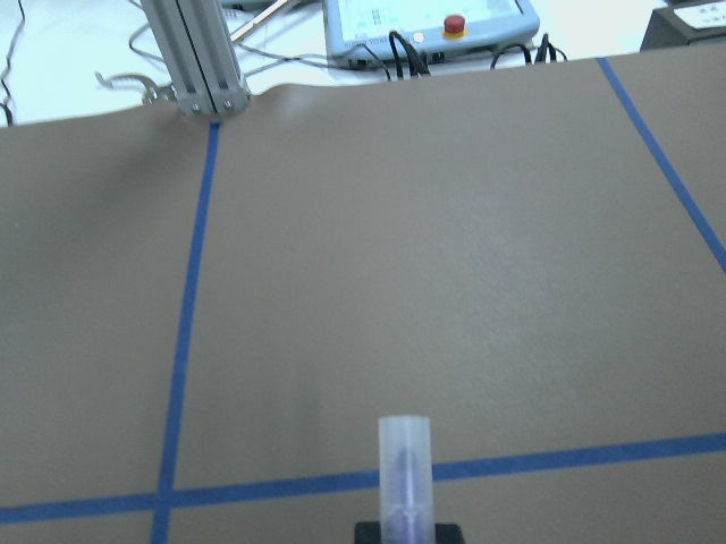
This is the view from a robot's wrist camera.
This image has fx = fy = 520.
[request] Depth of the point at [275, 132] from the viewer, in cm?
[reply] Maybe 51.8 cm.
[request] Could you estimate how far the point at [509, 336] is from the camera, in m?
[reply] The point at [509, 336] sits about 0.358 m away.
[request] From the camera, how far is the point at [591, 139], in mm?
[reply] Close to 473 mm.
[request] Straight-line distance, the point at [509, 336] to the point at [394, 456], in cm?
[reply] Somewhere around 22.9 cm.
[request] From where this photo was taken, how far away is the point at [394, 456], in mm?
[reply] The depth is 148 mm.
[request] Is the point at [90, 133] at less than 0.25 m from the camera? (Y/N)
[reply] N
